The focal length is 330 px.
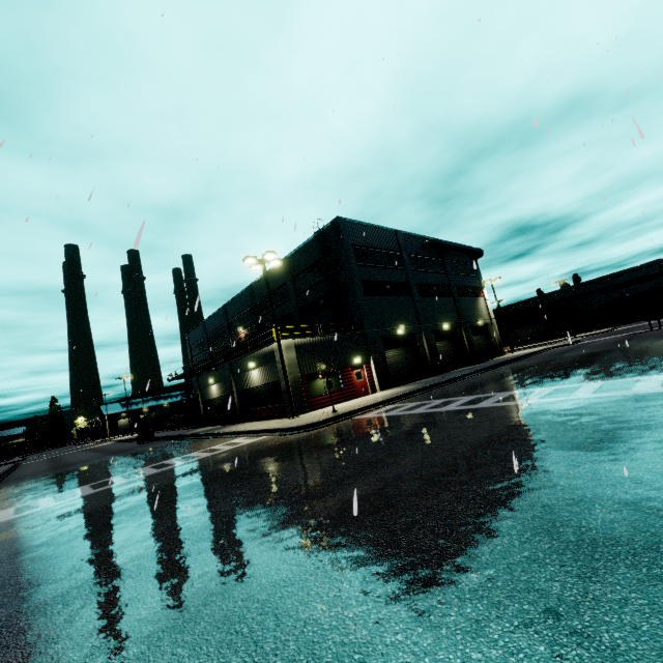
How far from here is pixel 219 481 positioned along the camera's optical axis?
877 centimetres

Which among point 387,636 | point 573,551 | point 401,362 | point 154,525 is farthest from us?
point 401,362

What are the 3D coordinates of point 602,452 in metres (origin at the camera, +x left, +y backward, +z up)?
(-4.08, -5.00, -1.82)

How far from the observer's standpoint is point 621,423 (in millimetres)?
6156

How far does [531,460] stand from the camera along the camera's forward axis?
5297 mm

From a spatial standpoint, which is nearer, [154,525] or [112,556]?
[112,556]

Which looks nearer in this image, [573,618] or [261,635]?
[573,618]

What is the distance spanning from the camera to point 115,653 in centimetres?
295

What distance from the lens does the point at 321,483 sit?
21.6 feet

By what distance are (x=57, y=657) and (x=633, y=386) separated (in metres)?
12.3

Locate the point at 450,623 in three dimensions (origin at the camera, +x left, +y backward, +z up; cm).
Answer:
(-88, -245, -216)

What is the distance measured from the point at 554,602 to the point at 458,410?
9.31m

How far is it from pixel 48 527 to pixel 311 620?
8.62m

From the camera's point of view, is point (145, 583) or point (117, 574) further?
point (117, 574)

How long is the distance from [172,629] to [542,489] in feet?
14.4

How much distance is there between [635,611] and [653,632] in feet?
0.58

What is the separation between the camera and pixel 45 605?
4109 millimetres

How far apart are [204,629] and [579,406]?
8.89 metres

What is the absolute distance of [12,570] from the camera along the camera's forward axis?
220 inches

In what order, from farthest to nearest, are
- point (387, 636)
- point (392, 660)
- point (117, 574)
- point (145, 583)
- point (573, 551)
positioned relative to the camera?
point (117, 574) → point (145, 583) → point (573, 551) → point (387, 636) → point (392, 660)

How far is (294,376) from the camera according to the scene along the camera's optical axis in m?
21.1

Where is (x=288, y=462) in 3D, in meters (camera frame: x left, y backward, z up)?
(1.19, -9.16, -3.62)

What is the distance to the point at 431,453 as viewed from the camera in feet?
22.8
